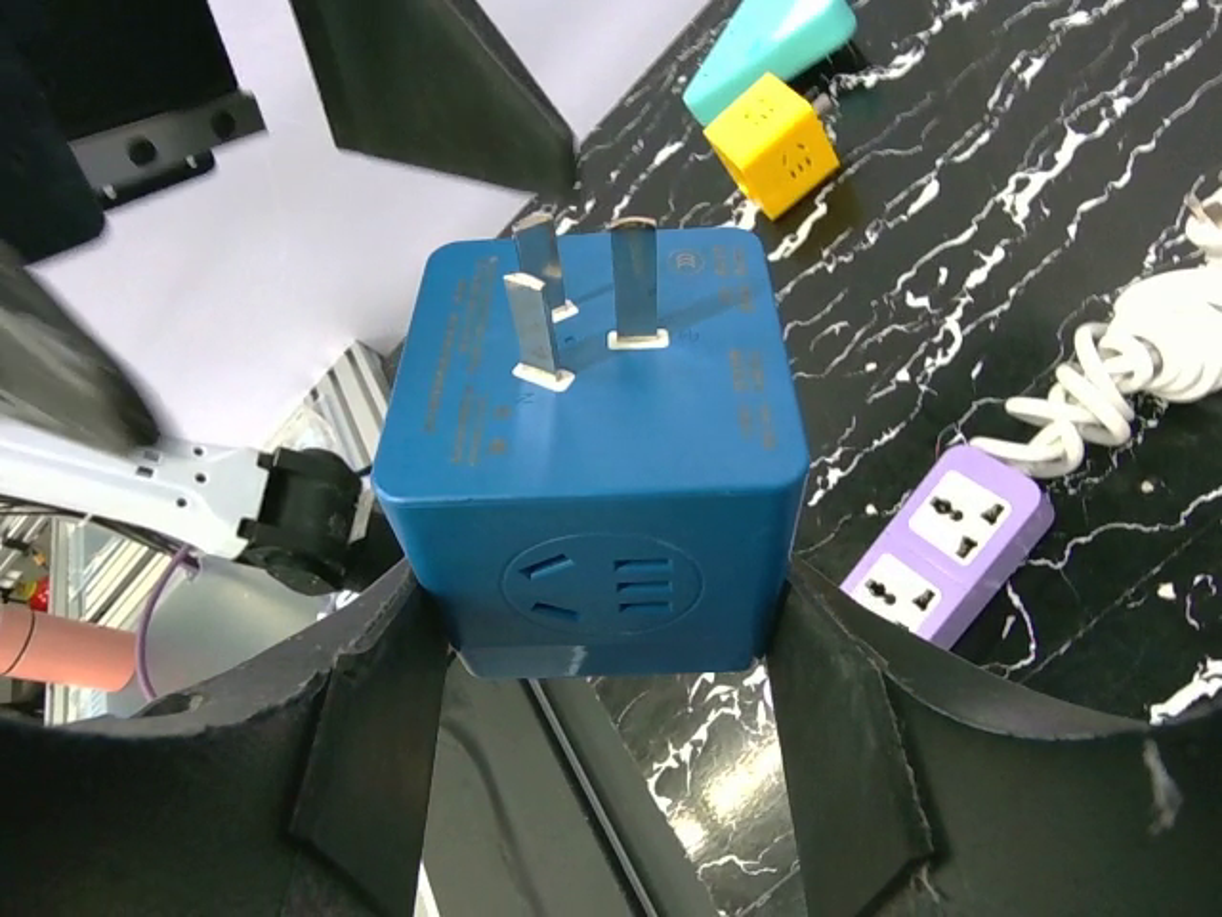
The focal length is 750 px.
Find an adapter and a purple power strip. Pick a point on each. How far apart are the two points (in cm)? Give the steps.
Adapter: at (592, 463), depth ≈ 10.0 cm
Purple power strip: at (974, 520), depth ≈ 33.7 cm
Difference in the image plane ≈ 16.7 cm
Depth difference = 33.7 - 10.0 = 23.7 cm
Straight-line distance = √(difference in the image plane² + depth difference²) = √(16.7² + 23.7²) = 29.0 cm
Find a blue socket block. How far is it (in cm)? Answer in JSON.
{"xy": [774, 37], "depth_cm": 54.4}
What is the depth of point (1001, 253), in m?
0.426
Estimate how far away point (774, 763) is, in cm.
38.5
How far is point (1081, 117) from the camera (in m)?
0.431
